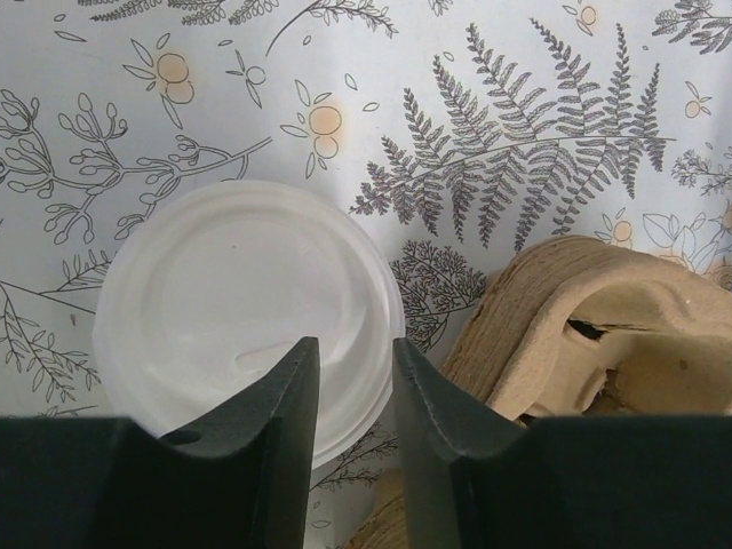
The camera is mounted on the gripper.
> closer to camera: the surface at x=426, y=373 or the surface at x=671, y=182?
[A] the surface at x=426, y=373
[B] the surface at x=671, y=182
A
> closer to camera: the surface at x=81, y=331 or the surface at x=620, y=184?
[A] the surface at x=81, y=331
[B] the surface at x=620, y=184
A
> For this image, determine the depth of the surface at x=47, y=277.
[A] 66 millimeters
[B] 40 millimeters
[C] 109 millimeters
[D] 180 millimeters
D
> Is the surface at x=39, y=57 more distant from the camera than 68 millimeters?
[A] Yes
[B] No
A
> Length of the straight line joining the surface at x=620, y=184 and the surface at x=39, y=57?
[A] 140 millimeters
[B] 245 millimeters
B
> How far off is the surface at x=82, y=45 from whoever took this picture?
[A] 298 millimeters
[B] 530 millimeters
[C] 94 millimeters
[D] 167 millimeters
D
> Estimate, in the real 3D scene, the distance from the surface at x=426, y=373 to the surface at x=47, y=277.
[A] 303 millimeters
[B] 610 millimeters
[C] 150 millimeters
C
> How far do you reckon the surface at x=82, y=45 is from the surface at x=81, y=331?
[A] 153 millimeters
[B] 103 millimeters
B
